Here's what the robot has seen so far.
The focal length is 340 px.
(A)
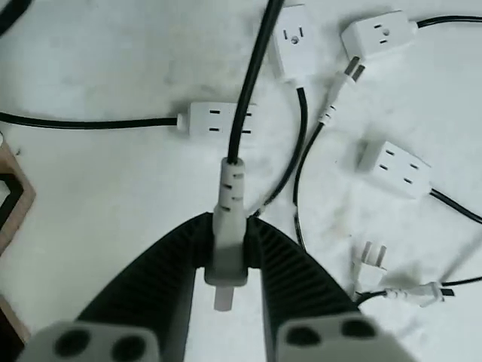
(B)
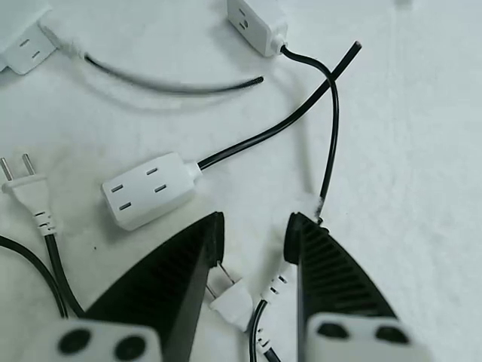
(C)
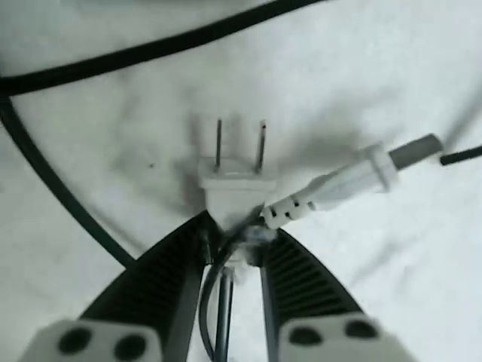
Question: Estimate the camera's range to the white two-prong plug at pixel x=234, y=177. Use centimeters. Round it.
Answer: 10 cm

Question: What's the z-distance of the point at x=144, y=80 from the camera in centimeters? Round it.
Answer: 10 cm

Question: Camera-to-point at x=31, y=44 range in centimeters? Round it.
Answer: 10 cm

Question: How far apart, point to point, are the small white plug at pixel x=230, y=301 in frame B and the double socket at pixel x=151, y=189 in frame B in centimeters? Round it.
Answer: 7 cm

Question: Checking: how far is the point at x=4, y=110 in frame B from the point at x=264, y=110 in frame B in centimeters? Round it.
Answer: 18 cm

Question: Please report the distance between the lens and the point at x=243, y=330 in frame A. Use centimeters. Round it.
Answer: 24 cm

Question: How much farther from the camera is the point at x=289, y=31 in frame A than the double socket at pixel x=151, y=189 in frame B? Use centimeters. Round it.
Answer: 5 cm

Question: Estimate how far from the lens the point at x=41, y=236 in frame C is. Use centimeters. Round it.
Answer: 13 cm

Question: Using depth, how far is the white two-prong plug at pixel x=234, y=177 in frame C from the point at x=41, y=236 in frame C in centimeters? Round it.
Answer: 8 cm

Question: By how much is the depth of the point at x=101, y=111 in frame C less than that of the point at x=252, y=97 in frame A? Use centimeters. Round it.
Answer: 15 cm

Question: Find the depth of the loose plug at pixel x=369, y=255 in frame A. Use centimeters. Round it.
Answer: 26 cm

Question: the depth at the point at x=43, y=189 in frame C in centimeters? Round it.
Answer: 12 cm

